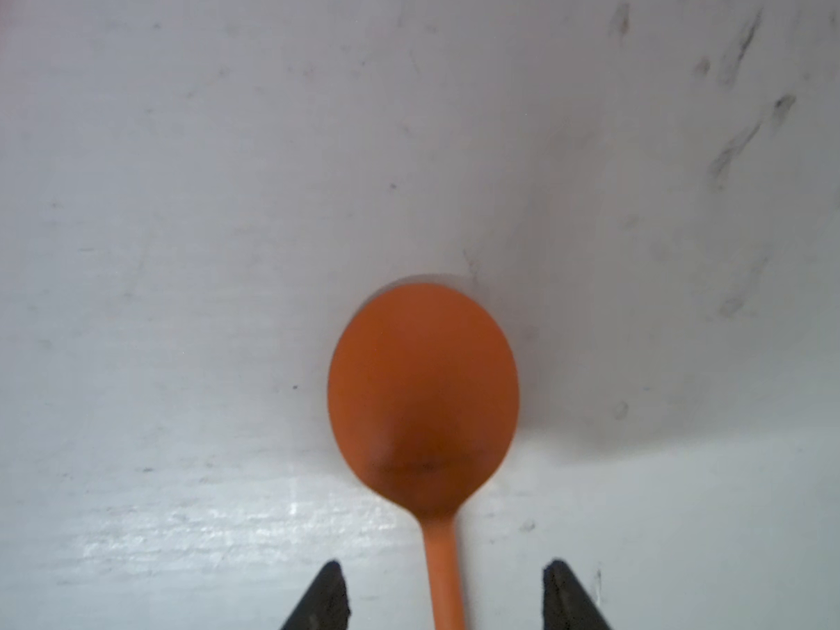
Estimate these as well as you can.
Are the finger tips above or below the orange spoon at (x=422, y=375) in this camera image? In the camera image, the finger tips are below the orange spoon at (x=422, y=375).
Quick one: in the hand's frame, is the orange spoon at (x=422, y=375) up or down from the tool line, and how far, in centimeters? Shift 3.5 cm up.
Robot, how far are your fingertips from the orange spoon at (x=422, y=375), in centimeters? Looks like 4.0 cm.
